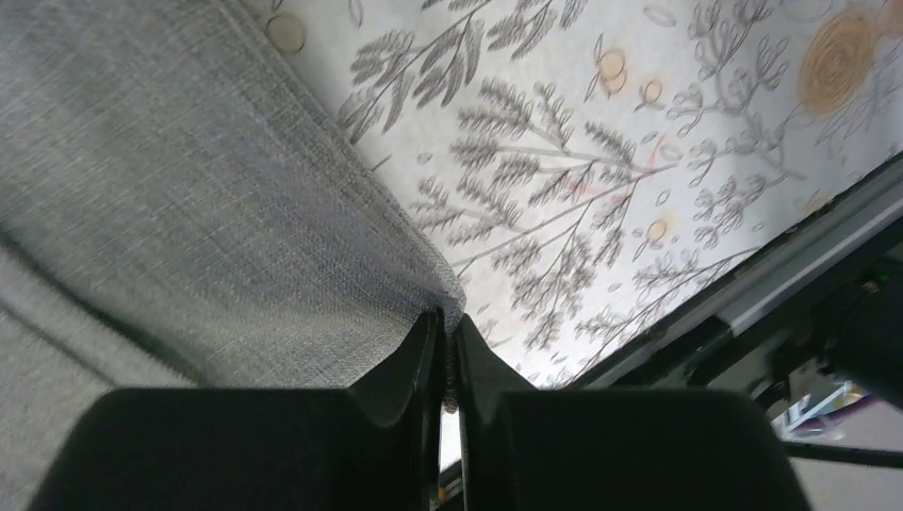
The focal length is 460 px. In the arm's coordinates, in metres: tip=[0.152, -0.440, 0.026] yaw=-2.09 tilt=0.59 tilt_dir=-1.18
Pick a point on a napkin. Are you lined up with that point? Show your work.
Napkin: pixel (192, 213)
Where the gripper would land: (432, 299)
Offset right in the picture ~ -0.068 m
Offset up in the picture ~ 0.038 m
Picture right, in the arm's axes = (cos(yaw), sin(yaw)) = (cos(-2.09), sin(-2.09)) = (-0.496, -0.868)
Picture up, in the arm's axes = (-sin(yaw), cos(yaw)) = (0.868, -0.496)
Move = offset right * picture right + offset up * picture up = -0.068 * (-0.496, -0.868) + 0.038 * (0.868, -0.496) = (0.067, 0.040) m
Goal = tip + move = (0.152, -0.440) + (0.067, 0.040) = (0.219, -0.400) m
Distance to move = sqrt(0.067**2 + 0.040**2) = 0.078 m
Lined up (within 0.02 m)? 0.078 >= 0.02, so no
